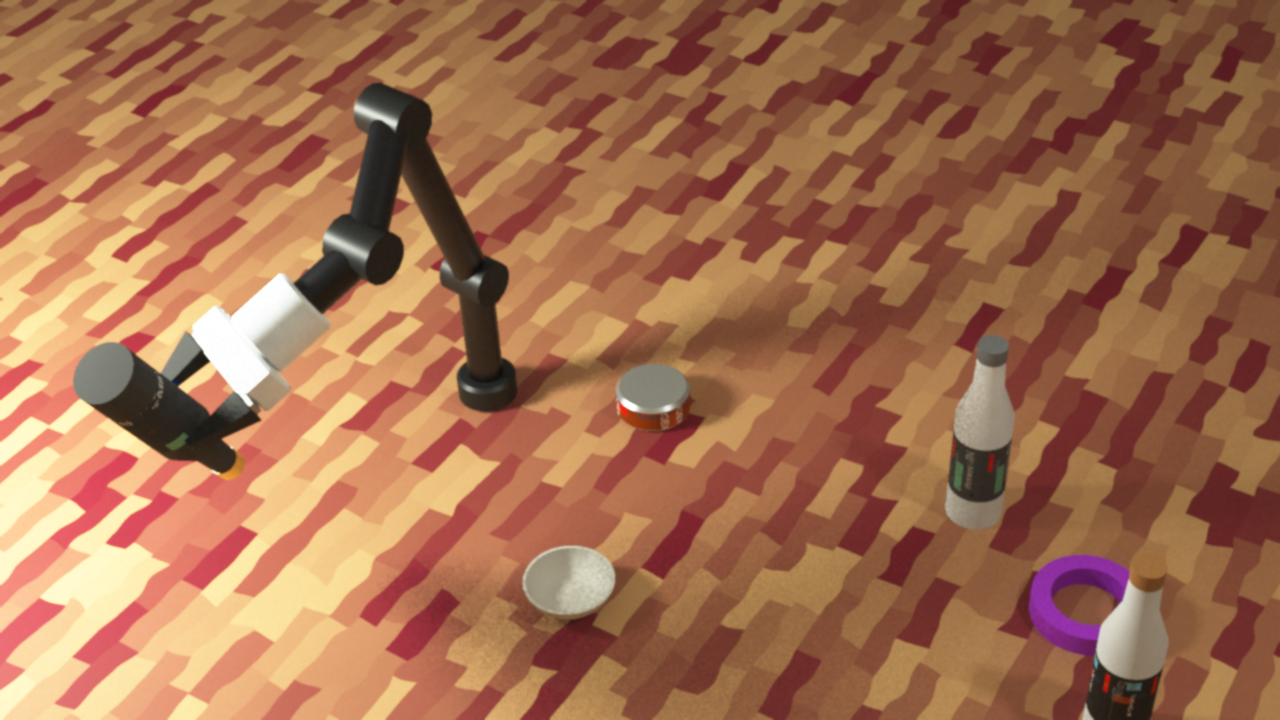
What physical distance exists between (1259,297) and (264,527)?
1.212 metres

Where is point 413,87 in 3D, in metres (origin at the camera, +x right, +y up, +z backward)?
(-0.330, 0.397, -2.621)

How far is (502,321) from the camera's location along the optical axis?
2.203 m

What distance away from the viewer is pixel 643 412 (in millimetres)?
2021

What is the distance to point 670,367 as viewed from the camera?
207.2 centimetres

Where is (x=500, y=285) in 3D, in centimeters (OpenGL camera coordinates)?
(-15.4, 8.2, -198.5)

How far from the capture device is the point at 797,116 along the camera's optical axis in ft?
8.291

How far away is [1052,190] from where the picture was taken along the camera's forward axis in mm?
2371

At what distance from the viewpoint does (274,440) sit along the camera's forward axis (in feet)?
6.736

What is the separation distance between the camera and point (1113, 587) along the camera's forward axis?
71.85 inches

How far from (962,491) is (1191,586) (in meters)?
0.249

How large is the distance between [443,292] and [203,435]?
631mm

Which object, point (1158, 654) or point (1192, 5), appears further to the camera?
point (1192, 5)

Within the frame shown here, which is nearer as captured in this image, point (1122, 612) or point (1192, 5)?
point (1122, 612)

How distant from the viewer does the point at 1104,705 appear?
164.1 cm

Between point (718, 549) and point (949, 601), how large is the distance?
0.246 metres

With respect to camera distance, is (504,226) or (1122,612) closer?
(1122,612)
